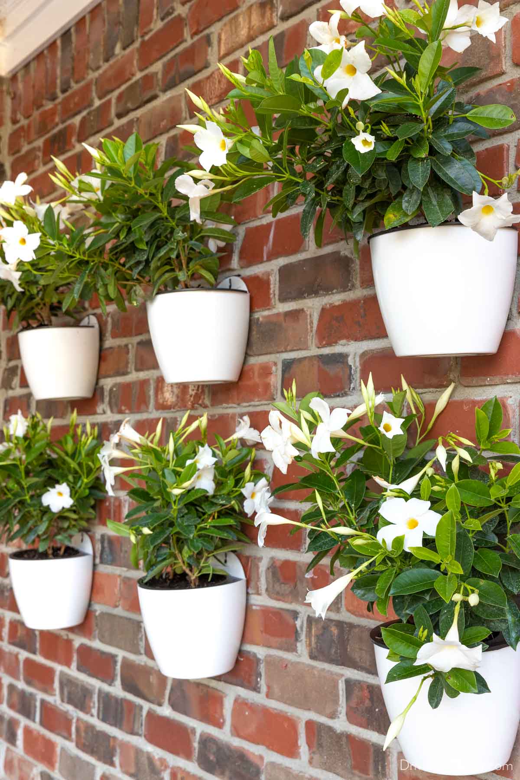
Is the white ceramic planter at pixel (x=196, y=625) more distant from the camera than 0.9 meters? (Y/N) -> Y
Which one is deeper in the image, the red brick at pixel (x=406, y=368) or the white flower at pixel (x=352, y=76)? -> red brick
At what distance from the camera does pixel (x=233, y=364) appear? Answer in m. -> 1.82
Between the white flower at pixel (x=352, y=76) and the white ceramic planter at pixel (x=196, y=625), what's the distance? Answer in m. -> 0.83
